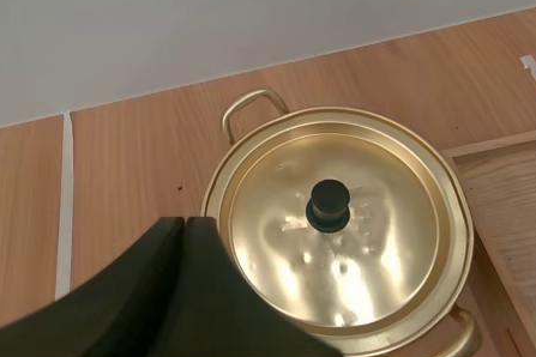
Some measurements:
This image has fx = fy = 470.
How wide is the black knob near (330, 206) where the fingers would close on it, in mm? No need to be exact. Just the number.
25
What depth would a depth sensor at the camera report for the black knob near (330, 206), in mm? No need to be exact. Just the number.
278
